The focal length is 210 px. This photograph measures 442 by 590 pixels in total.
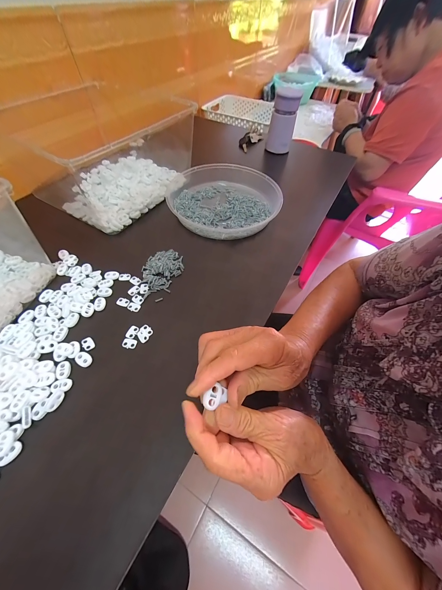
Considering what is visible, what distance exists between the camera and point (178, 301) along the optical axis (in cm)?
33.4

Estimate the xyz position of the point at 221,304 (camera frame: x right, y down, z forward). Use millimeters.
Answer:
(1, 15, 338)

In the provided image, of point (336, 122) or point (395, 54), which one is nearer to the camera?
point (395, 54)

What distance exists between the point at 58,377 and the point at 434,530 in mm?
388

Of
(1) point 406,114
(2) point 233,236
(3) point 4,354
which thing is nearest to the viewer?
(3) point 4,354

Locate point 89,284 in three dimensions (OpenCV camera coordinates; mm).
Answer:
(-206, -16, 335)

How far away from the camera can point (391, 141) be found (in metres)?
0.718

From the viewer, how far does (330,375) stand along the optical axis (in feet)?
1.022

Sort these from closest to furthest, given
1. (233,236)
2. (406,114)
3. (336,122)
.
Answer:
(233,236) < (406,114) < (336,122)

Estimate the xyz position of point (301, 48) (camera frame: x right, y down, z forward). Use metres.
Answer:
(0.573, -1.742, 1.510)

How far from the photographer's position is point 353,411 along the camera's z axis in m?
0.249

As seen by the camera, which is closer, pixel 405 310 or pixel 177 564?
pixel 405 310

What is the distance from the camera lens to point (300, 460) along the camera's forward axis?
16.9 cm

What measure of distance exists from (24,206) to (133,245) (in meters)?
0.279

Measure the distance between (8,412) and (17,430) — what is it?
0.074ft

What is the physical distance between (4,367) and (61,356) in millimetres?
57

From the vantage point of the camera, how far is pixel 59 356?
273 millimetres

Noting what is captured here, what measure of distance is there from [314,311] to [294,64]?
1.823 m

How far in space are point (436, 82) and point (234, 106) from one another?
0.694m

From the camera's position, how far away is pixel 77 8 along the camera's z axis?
1.410ft

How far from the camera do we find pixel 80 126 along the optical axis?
0.528m

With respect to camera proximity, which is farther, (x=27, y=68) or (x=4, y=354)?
(x=27, y=68)

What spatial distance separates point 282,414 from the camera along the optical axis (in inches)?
7.34
